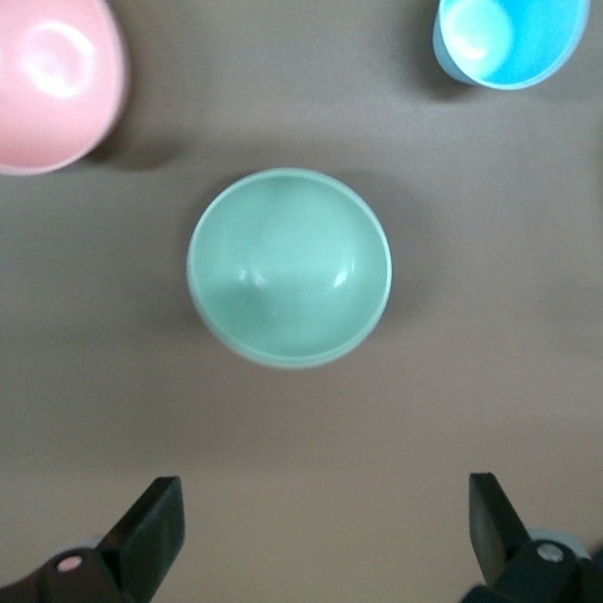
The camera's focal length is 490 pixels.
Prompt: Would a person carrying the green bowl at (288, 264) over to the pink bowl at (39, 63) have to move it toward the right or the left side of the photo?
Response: left

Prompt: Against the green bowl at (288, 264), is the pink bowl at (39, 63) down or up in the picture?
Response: up

